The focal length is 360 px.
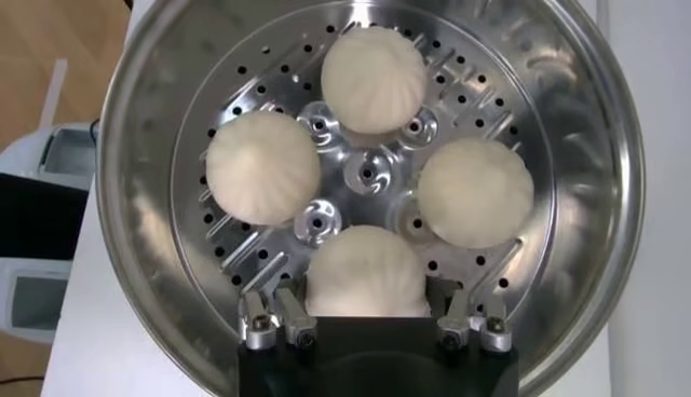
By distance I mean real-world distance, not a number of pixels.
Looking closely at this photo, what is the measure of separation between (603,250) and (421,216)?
0.356ft

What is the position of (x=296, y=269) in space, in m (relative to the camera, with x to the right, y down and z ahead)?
(-0.037, 0.046, 0.249)

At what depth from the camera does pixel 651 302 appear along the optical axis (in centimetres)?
36.9

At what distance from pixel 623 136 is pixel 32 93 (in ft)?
5.288

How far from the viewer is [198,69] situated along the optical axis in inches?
9.81

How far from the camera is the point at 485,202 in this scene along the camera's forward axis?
0.225 meters

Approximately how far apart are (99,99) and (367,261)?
4.455 feet

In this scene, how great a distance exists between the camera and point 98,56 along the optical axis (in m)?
1.233

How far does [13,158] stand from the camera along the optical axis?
919mm

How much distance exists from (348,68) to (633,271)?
38.3 cm

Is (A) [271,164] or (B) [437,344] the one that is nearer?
(B) [437,344]

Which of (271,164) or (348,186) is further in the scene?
(348,186)

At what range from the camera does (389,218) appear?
10.20 inches

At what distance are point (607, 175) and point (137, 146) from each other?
0.274m

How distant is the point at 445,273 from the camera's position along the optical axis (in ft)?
0.834

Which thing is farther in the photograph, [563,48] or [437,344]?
[563,48]

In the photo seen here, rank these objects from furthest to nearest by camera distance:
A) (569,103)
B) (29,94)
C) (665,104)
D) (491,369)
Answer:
(29,94)
(665,104)
(569,103)
(491,369)

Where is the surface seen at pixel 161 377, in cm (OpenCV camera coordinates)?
(-19.5, 18.0, 36.7)

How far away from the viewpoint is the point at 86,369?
364 millimetres

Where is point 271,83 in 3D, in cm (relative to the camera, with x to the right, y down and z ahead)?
(-5.9, -9.0, 27.1)

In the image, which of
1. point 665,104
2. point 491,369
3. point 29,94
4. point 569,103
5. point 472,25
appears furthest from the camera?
point 29,94

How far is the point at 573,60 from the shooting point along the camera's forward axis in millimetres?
214

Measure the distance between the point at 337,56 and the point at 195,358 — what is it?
19.4 cm
